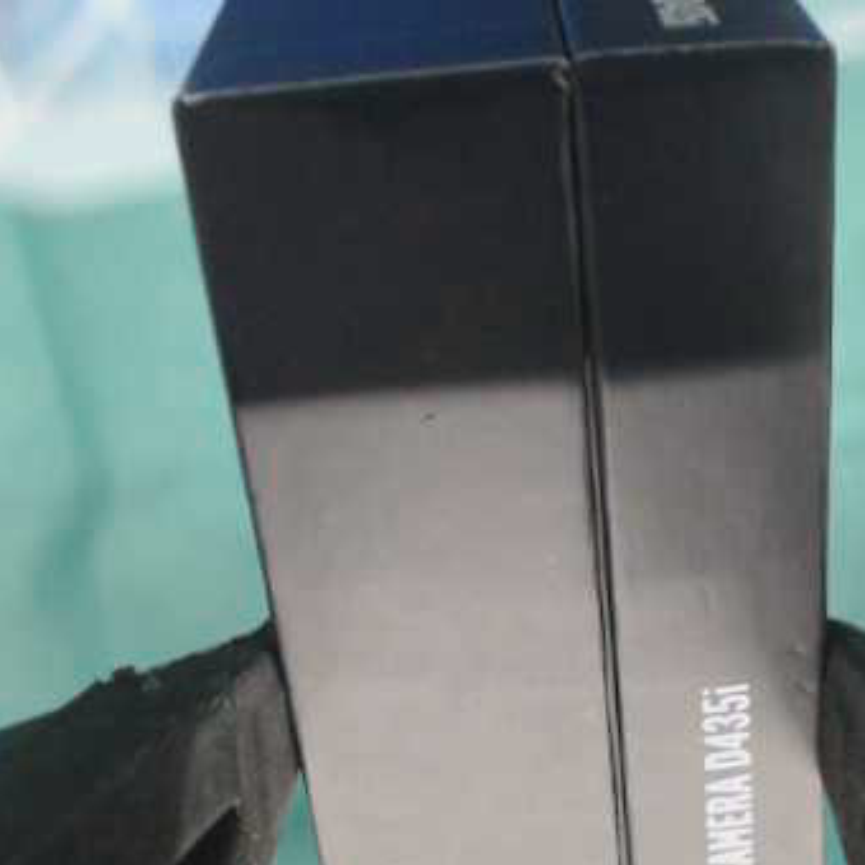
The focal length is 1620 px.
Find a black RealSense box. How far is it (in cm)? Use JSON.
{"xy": [515, 235], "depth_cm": 12.9}
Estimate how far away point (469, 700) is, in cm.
15.4
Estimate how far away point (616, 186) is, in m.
0.127
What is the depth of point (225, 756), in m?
0.140
